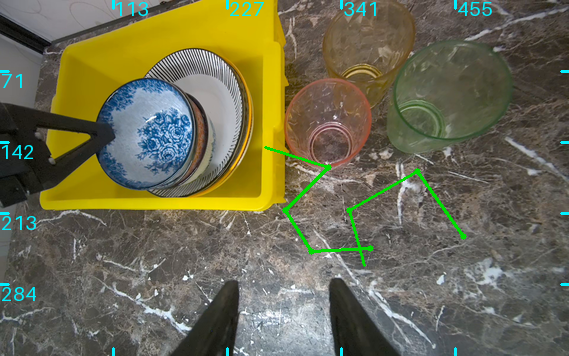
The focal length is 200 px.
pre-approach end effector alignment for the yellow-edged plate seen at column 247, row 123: left by 4.4 centimetres, up by 2.7 centimetres
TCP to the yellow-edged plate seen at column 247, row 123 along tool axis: 19.7 centimetres
